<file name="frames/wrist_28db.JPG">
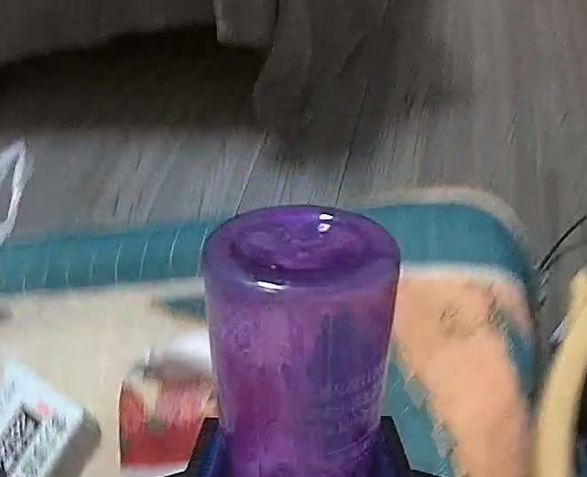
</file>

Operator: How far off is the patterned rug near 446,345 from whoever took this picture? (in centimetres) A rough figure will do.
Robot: 27 cm
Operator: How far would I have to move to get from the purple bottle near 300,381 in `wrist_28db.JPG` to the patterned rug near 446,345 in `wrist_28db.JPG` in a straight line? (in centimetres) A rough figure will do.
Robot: 21 cm
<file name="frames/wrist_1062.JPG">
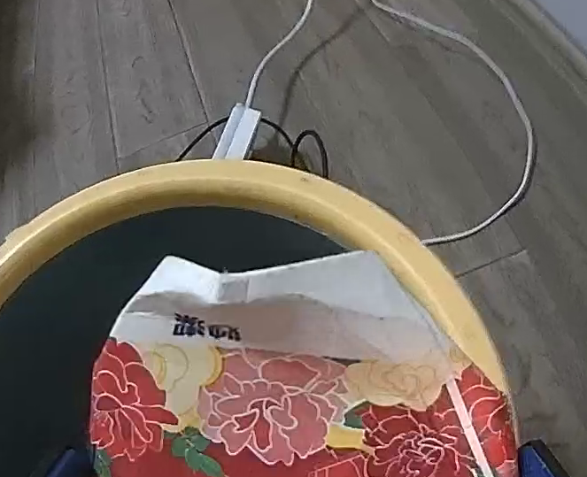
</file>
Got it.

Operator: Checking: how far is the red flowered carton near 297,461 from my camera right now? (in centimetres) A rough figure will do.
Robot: 10 cm
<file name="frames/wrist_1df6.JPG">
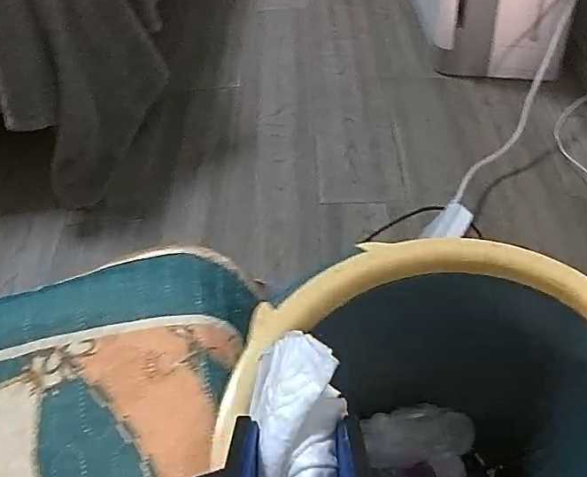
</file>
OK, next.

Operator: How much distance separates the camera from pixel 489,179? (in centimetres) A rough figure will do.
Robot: 73 cm
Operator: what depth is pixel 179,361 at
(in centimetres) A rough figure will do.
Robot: 31 cm
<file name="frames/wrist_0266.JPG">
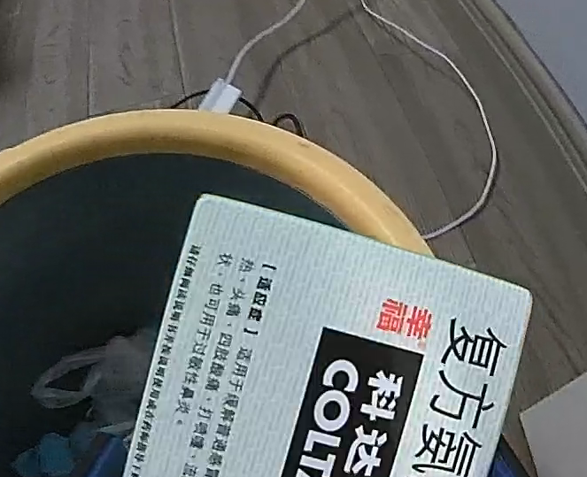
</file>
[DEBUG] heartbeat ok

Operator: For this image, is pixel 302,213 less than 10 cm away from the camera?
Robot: No
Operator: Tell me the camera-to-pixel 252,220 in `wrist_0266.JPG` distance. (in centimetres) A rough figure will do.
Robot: 10 cm
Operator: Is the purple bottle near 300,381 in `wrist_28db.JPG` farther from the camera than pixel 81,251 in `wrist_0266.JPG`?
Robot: No
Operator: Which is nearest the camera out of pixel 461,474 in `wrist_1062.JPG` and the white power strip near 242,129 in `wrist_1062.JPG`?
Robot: Pixel 461,474 in `wrist_1062.JPG`
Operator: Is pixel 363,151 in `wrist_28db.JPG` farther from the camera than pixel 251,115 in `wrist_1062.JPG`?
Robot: Yes
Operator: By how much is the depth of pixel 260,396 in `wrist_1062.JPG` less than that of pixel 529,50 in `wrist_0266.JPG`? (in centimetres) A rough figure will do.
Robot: 47 cm
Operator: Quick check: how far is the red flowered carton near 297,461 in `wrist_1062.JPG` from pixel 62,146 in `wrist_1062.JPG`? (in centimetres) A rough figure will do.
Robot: 67 cm
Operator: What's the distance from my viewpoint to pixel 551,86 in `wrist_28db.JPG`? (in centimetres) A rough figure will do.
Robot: 73 cm
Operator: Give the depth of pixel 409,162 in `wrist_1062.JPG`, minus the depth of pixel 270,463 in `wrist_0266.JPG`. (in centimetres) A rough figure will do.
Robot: 45 cm
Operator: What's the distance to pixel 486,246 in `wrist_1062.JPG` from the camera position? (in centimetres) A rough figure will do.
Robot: 48 cm
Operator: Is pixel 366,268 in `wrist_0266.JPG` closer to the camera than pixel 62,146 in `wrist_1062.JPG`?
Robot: Yes
